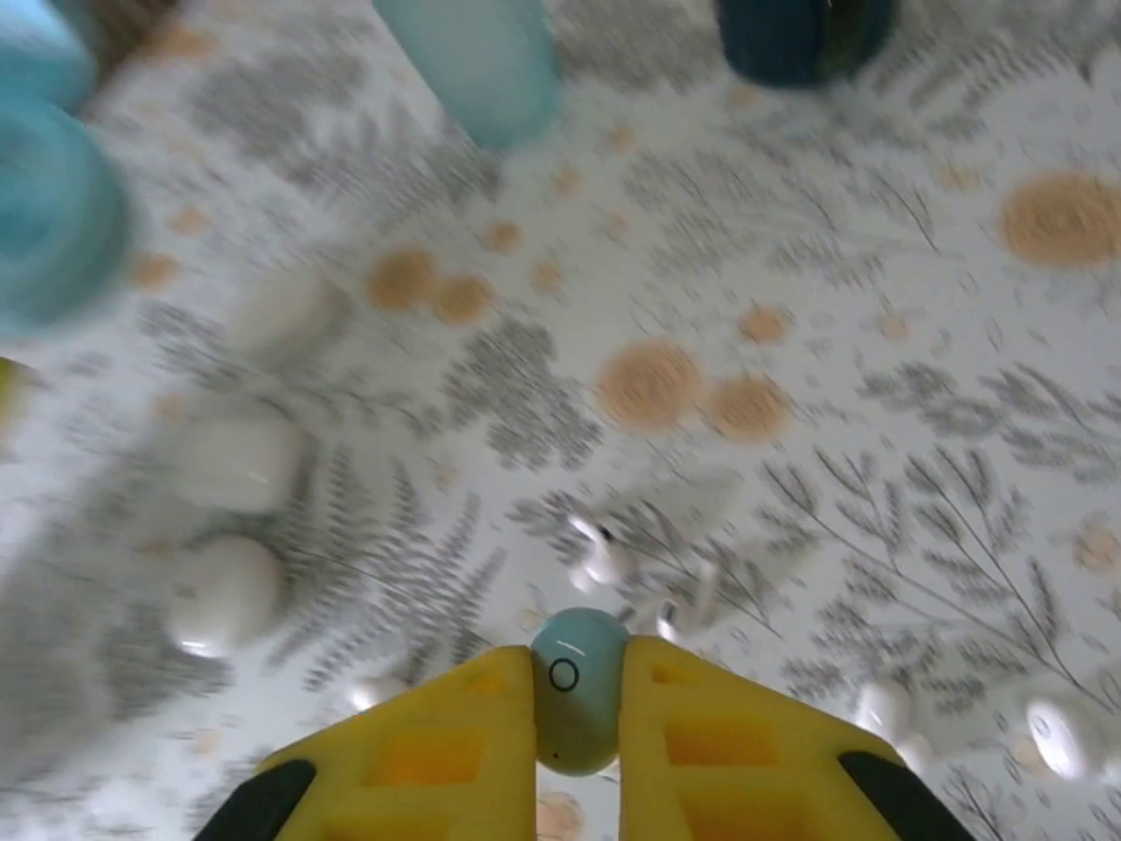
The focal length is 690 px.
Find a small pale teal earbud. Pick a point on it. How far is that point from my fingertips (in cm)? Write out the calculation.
Where the fingertips would meet: at (574, 680), depth: about 9.3 cm
Small pale teal earbud: at (578, 647), depth: about 8.8 cm
Ahead = object depth - fingertip depth = 8.8 - 9.3 = -0.5 cm
Right of the fingertips: about 0.1 cm
Down from the fingertips: about -0.6 cm
Straight-line distance = sqrt(ahead^2 + right^2 + down^2) = sqrt((-0.5)^2 + 0.1^2 + (-0.6)^2) = 0.8 cm
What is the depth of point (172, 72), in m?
0.509
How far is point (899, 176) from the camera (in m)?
0.292
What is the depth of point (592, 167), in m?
0.345
